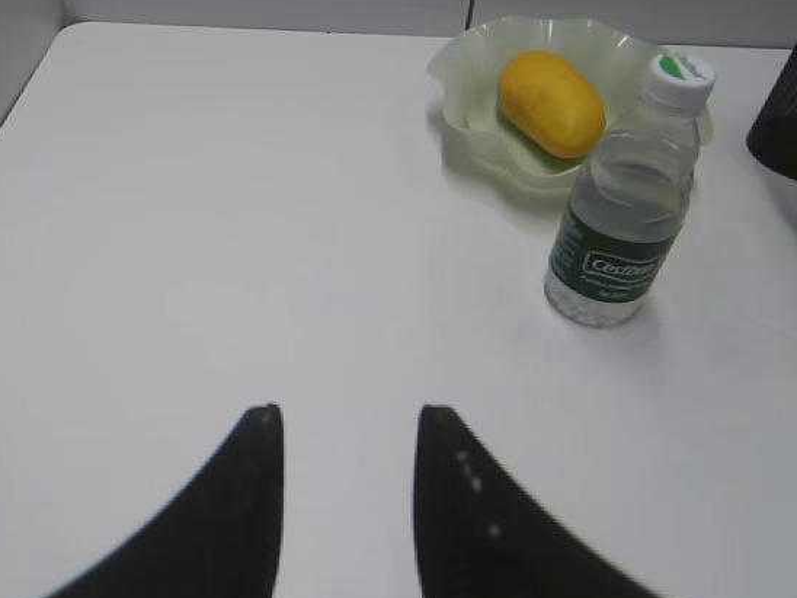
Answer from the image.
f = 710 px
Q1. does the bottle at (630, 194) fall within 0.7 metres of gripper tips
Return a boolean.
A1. true

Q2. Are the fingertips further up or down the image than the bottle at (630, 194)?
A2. down

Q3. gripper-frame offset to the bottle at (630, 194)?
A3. 0.154 metres to the right, 0.024 metres down and 0.271 metres forward

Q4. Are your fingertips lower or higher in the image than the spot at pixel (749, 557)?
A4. higher

